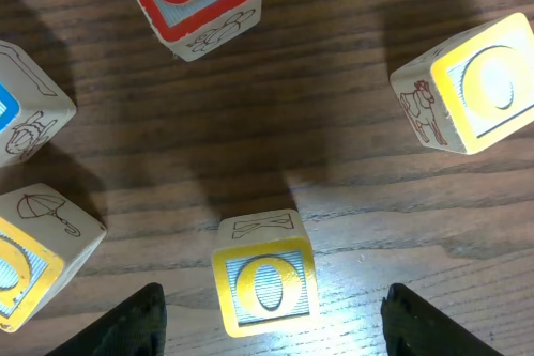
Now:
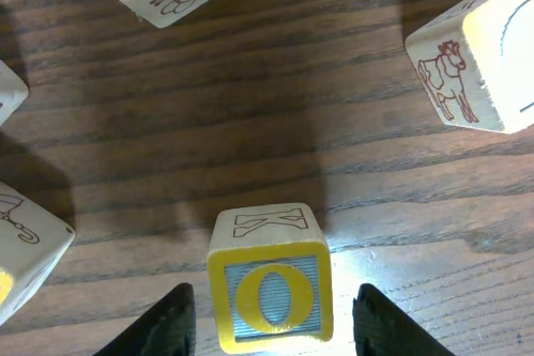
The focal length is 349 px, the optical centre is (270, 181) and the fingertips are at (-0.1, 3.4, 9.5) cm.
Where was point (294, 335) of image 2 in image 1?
[287, 318]
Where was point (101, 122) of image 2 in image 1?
[134, 137]
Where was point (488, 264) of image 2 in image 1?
[463, 268]
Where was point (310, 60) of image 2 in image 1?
[311, 90]
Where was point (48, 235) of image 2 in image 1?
[86, 231]
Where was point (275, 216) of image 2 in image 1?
[267, 220]
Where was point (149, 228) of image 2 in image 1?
[170, 228]
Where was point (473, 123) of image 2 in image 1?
[443, 145]
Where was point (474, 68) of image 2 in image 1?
[441, 102]
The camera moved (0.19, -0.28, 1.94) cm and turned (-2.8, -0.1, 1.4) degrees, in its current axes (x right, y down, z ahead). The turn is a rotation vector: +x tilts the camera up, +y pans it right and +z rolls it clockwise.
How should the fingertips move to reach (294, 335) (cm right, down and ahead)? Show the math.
Match in image 1: (287, 318)
Lens distortion: small
Corrected for the turn = (287, 318) rotated by (2.8, 0.1, -1.4) degrees = (290, 298)
Parallax in y = 298 - 335 = -37 px
Pixels from centre = 298 - 181 = 117 px
Depth = (focal length * move down - pixels from centre * move ahead) / parallax = (349 * (-0.28) - 117 * 1.94) / (-37) = (-97.72 - 226.98) / (-37) = -324.7 / (-37) = 8.8 cm
Right of the camera = (x - centre x) * depth / focal length = (294 - 270) * 8.8 / 349 = 0.6 cm
Down from the camera = (y - centre y) * depth / focal length = (335 - 181) * 8.8 / 349 = 3.9 cm
Offset = (right, down, depth) - fingertips = (0.6, 3.9, 8.8) - (-0.1, 3.4, 9.5) = (0.7, 0.5, -0.7) cm
Would closing now pinch that exact spot? yes
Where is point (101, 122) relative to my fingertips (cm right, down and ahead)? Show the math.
Match in image 1: (134, 137)
Lens distortion: small
Corrected for the turn = (134, 137) rotated by (2.8, 0.1, -1.4) degrees = (132, 123)
Parallax in x = 132 - 101 = 31 px
Pixels from centre = 132 - 270 = -138 px
Depth = (focal length * move right - pixels from centre * move ahead) / parallax = (349 * 0.19 - (-138) * 1.94) / 31 = (66.31 - (-267.72)) / 31 = 334.03 / 31 = 10.8 cm
Right of the camera = (x - centre x) * depth / focal length = (101 - 270) * 10.8 / 349 = -5.2 cm
Down from the camera = (y - centre y) * depth / focal length = (122 - 181) * 10.8 / 349 = -1.8 cm
Offset = (right, down, depth) - fingertips = (-5.2, -1.8, 10.8) - (-0.1, 3.4, 9.5) = (-5.1, -5.2, 1.3) cm
Would closing now pinch that exact spot? no
